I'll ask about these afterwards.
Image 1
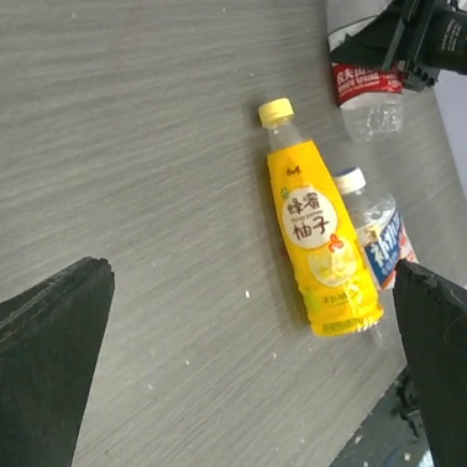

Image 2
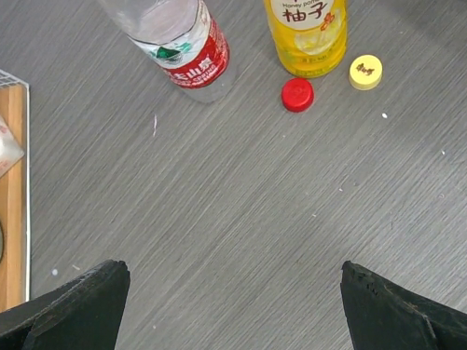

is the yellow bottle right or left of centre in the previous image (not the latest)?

right

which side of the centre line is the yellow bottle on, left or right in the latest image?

right

